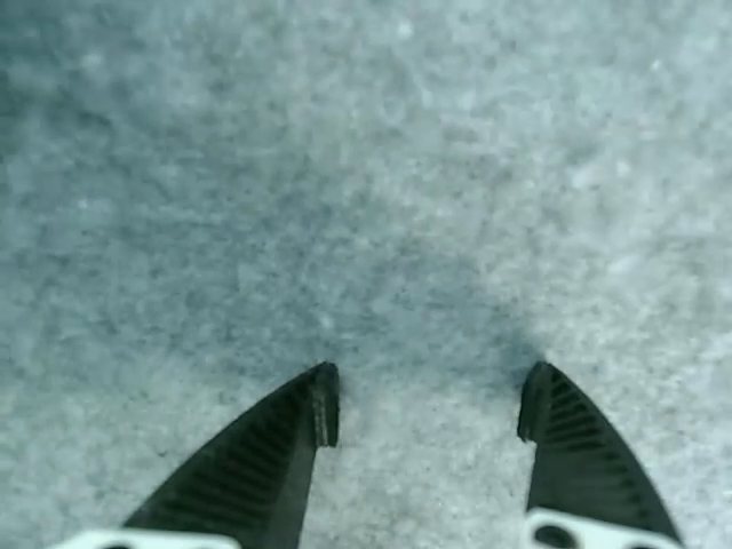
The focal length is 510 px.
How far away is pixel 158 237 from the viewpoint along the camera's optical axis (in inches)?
4.25

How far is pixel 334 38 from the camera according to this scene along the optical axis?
94mm

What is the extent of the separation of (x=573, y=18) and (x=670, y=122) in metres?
0.03

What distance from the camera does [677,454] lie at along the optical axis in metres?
0.12

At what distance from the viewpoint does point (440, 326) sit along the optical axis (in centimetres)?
11.4

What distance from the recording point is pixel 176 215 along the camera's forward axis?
4.18 inches

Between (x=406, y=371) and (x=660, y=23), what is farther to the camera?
(x=406, y=371)

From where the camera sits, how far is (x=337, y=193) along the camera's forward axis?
104 mm

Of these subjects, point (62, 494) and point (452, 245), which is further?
point (62, 494)

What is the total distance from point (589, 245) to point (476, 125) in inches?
1.35

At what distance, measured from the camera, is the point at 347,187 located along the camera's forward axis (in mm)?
103

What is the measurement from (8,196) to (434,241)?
0.287ft

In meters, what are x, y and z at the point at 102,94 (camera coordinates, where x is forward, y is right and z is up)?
(0.098, -0.052, 0.034)

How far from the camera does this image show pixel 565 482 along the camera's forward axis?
87mm

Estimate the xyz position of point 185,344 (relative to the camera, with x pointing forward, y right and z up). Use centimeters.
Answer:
(11.6, -4.3, -1.6)

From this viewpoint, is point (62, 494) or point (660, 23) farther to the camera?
point (62, 494)

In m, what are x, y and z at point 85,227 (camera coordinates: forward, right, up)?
(0.107, -0.061, 0.010)

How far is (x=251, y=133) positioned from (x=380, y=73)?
2.7cm

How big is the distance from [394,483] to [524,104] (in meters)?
0.09

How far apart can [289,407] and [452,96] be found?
0.220 ft

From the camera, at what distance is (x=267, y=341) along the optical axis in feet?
0.38
